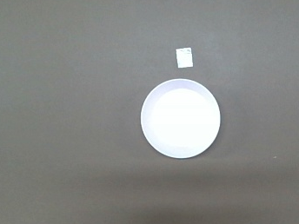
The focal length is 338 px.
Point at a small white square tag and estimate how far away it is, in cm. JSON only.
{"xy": [186, 56], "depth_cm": 53.3}
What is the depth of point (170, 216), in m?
0.56
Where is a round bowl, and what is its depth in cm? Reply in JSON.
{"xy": [181, 118], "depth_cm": 54.2}
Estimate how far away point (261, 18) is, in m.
0.52
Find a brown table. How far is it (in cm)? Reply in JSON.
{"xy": [15, 25], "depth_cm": 53.3}
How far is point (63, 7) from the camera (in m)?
0.53
